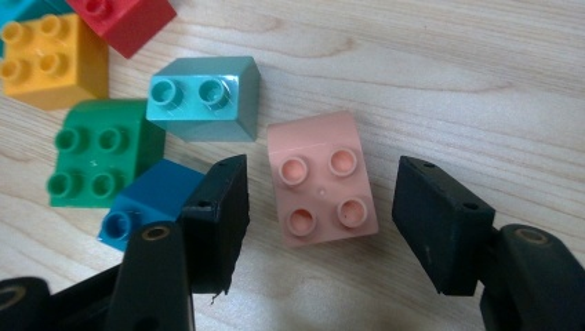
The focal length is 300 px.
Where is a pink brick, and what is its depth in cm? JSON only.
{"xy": [318, 166], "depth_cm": 10.1}
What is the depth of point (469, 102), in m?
0.119
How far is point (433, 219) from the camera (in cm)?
7.4
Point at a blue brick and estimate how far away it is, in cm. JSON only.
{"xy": [149, 203], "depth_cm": 9.6}
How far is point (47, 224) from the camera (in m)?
0.127
